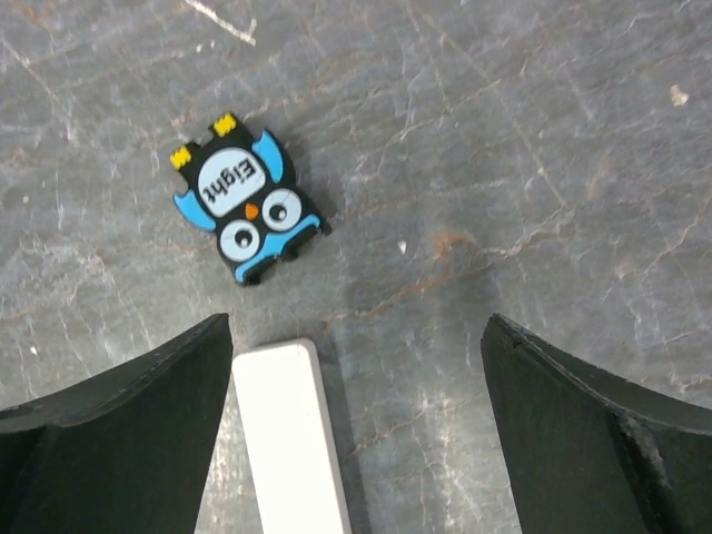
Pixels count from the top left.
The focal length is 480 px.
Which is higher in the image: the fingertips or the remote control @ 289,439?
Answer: the fingertips
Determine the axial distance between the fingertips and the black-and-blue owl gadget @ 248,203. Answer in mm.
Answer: roughly 75mm
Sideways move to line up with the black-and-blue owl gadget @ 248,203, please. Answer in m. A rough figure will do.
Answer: left: 0.05m
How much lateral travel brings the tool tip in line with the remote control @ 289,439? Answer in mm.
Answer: left: 29mm
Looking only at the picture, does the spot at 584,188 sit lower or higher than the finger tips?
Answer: higher
